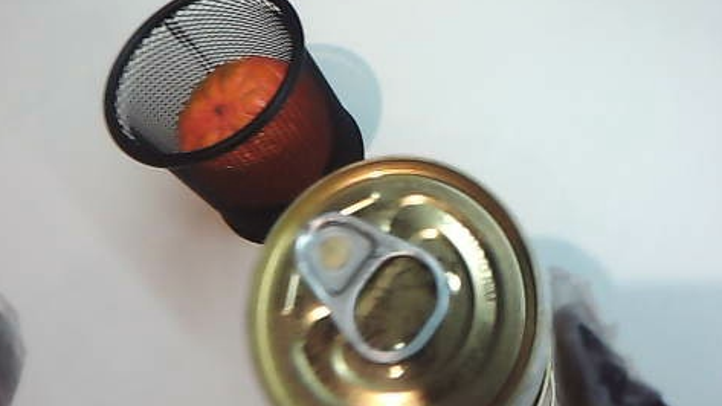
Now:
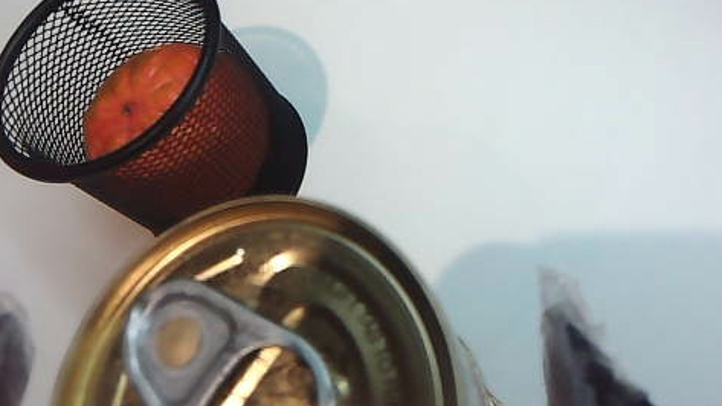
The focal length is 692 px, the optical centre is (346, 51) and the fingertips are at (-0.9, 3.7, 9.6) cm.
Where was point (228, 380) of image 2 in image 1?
[372, 278]
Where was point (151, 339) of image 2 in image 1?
[315, 251]
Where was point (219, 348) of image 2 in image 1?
[364, 257]
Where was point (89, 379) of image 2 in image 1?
[272, 278]
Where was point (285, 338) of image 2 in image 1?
[412, 250]
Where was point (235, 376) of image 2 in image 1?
[376, 275]
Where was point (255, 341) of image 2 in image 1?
[390, 251]
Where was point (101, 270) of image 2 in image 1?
[180, 256]
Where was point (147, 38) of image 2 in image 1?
[230, 52]
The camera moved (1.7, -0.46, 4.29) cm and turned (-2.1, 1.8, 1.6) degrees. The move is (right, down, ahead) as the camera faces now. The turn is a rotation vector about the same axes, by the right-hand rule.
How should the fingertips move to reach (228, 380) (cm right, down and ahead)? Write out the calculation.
Match in image 1: (372, 278)
Lens distortion: small
With the camera's turn undone = (372, 278) rotated by (2.1, -1.8, -1.6) degrees = (356, 250)
Parallax in y = 250 − 380 = -130 px
Pixels from centre = 250 − 51 = 199 px
Depth = (focal length × move down − pixels from centre × move ahead) ÷ parallax = (692 × (-0.46) − 199 × 4.29) ÷ (-130) = (-318.32 − 853.71) ÷ (-130) = -1172.03 ÷ (-130) = 9.0 cm
Right of the camera = (x − centre x) × depth ÷ focal length = (228 − 346) × 9.0 ÷ 692 = -1.5 cm
Down from the camera = (y − centre y) × depth ÷ focal length = (380 − 51) × 9.0 ÷ 692 = 4.3 cm
Offset = (right, down, depth) − fingertips = (-1.5, 4.3, 9.0) − (-0.9, 3.7, 9.6) = (-0.6, 0.6, -0.6) cm
Between the fingers? yes
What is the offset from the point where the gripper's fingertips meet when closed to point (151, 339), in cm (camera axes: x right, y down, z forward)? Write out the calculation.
Match in image 1: (315, 251)
Lens distortion: small
With the camera's turn undone = (315, 251) rotated by (2.1, -1.8, -1.6) degrees = (299, 225)
Parallax in x = 299 − 151 = 148 px
Pixels from centre = 299 − 346 = -47 px
Depth = (focal length × move right − pixels from centre × move ahead) ÷ parallax = (692 × 1.7 − (-47) × 4.29) ÷ 148 = (1176.4 − (-201.63)) ÷ 148 = 1378.03 ÷ 148 = 9.3 cm
Right of the camera = (x − centre x) × depth ÷ focal length = (151 − 346) × 9.3 ÷ 692 = -2.6 cm
Down from the camera = (y − centre y) × depth ÷ focal length = (339 − 51) × 9.3 ÷ 692 = 3.9 cm
Offset = (right, down, depth) − fingertips = (-2.6, 3.9, 9.3) − (-0.9, 3.7, 9.6) = (-1.7, 0.2, -0.3) cm
Between the fingers? yes
